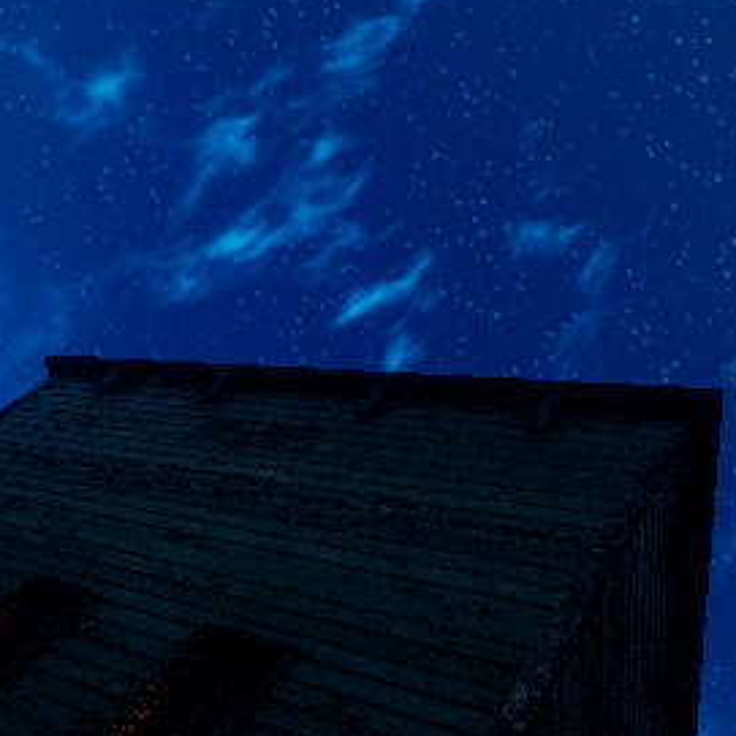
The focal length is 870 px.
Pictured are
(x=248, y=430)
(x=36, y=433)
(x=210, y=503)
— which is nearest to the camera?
(x=210, y=503)

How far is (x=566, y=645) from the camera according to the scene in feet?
18.7

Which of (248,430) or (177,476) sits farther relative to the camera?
(248,430)

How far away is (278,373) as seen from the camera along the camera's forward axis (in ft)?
33.3

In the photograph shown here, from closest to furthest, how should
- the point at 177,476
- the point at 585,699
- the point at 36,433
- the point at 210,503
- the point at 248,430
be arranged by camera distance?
1. the point at 585,699
2. the point at 210,503
3. the point at 177,476
4. the point at 248,430
5. the point at 36,433

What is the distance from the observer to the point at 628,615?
7.30 metres

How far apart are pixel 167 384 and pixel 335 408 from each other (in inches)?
104

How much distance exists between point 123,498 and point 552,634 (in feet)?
14.8

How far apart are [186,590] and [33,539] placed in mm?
2071

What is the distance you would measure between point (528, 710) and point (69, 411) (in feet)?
24.4

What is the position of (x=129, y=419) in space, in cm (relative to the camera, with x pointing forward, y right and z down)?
(1021, -285, 60)

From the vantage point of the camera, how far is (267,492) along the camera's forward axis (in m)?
8.07

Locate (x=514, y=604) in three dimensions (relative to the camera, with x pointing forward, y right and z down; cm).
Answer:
(618, 103, 167)

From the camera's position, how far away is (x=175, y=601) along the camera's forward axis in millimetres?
6686

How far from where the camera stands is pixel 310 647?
5.97 meters

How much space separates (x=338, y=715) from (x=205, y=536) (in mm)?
2649

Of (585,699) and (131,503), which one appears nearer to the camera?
(585,699)

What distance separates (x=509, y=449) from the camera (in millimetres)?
8212

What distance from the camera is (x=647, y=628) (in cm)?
806

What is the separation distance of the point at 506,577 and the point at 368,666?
51.8 inches

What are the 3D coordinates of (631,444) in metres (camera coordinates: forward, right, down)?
(7.96, 2.21, 0.70)

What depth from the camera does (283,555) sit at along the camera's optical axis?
7.11 meters
